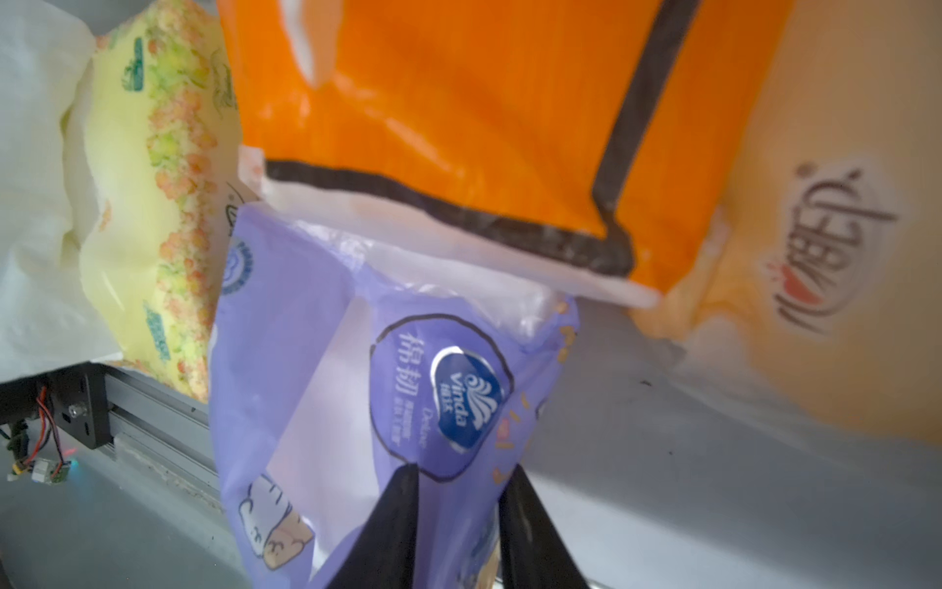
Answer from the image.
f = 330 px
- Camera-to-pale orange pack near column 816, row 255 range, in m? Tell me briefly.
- Looks like 0.053 m.
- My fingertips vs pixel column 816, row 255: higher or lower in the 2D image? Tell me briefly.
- The fingertips are lower in the 2D image.
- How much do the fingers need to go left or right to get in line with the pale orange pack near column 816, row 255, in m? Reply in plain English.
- Roughly 0.057 m right for the pale orange pack near column 816, row 255.
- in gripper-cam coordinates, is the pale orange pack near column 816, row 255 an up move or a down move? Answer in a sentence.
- It has to go up to point at the pale orange pack near column 816, row 255.
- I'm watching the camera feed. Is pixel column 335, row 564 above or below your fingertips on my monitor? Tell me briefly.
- Pixel column 335, row 564 appears below the fingertips in the camera image.
